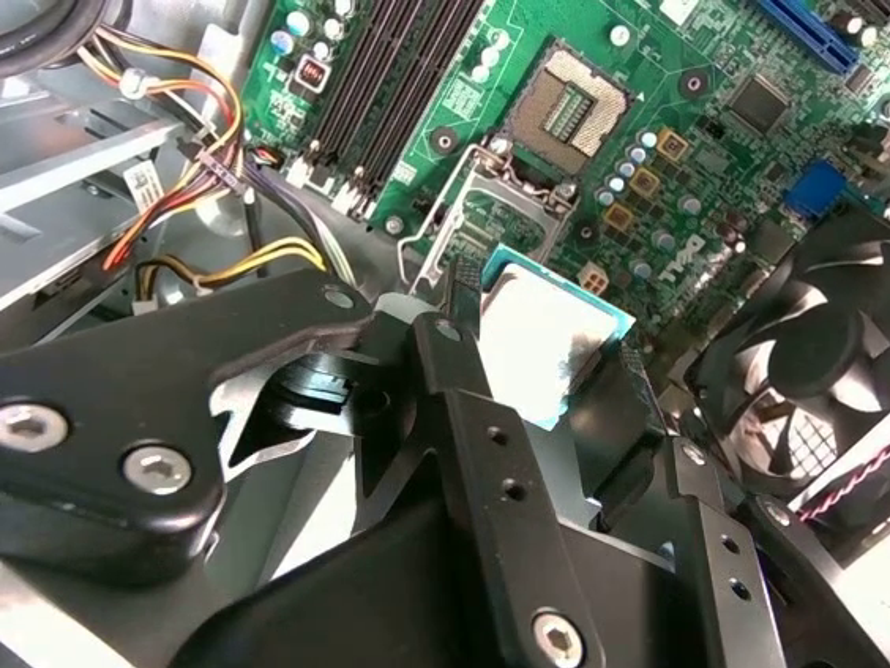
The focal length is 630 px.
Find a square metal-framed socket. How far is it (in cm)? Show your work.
Location: (567, 106)
Opposite edges: (535, 154), (597, 66)
Size in the image = sqrt((597 - 535)**2 + (154 - 66)**2) = 108 px
Physical size ~ 4.2 cm
Distance from the camera = focal length * physical size / size in the image = 630 * 4.2 / 108 = 24.5 cm
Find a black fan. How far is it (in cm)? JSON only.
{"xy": [843, 370], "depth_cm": 19.5}
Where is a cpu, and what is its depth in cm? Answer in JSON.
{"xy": [534, 327], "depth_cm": 14.6}
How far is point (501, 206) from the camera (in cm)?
27.7
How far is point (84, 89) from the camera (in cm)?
24.5
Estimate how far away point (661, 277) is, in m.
0.297
